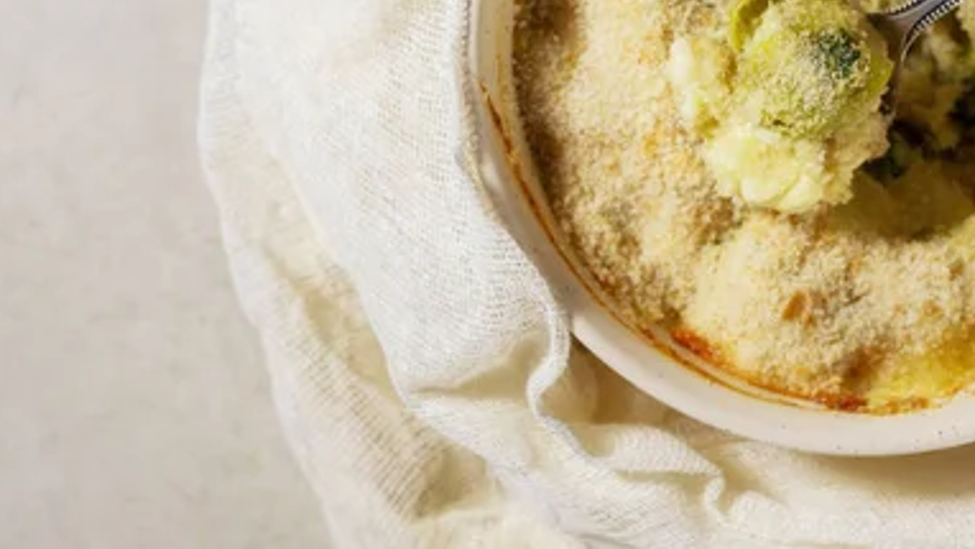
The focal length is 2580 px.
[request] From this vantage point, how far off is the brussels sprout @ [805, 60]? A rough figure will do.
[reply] 21 in
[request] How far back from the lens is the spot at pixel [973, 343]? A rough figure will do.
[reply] 22 in
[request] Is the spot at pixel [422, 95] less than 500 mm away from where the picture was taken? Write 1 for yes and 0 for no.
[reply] 0
